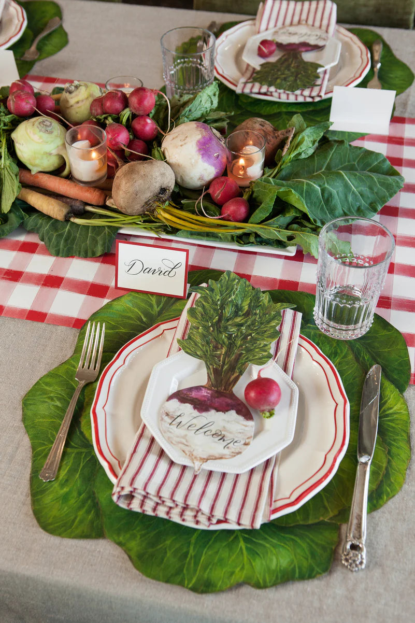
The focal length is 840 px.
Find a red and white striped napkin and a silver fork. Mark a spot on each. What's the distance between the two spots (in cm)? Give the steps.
Red and white striped napkin: pixel (205, 486), depth: about 78.9 cm
Silver fork: pixel (82, 379), depth: about 90.7 cm
Offset across the image: about 16.2 cm
Depth offset = 90.7 - 78.9 = 11.8 cm
Distance = sqrt(offset across the image^2 + depth offset^2) = sqrt(16.2^2 + 11.8^2) = 20.0 cm
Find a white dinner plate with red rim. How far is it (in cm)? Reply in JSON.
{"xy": [295, 458], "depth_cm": 81.7}
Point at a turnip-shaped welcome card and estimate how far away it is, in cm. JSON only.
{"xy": [223, 365], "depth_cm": 87.8}
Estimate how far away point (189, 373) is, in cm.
88.5
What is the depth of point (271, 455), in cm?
79.5
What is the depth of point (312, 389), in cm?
87.8
